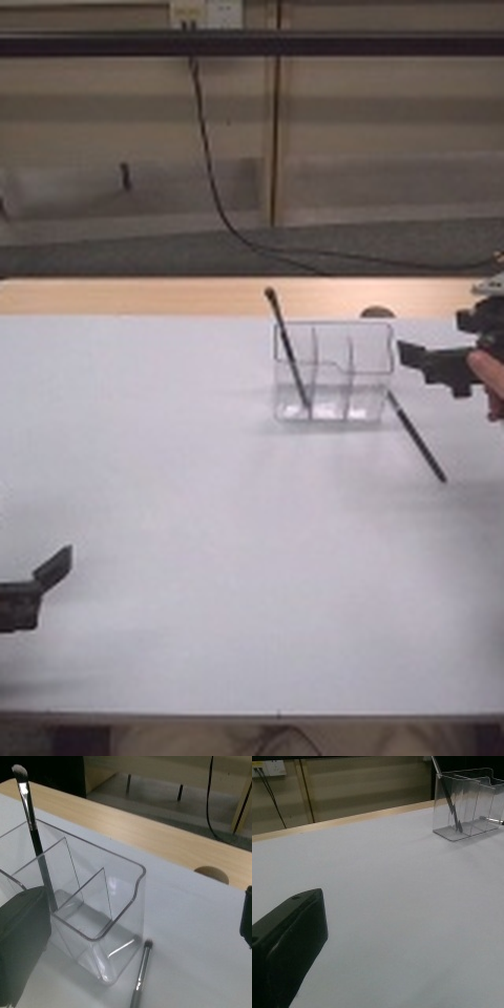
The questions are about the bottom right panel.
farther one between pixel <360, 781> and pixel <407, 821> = pixel <360, 781>
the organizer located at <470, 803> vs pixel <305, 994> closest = pixel <305, 994>
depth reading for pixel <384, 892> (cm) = 27.2
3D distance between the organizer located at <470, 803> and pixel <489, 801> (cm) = 4.6
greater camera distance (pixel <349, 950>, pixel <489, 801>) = pixel <489, 801>
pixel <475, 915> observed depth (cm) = 23.2
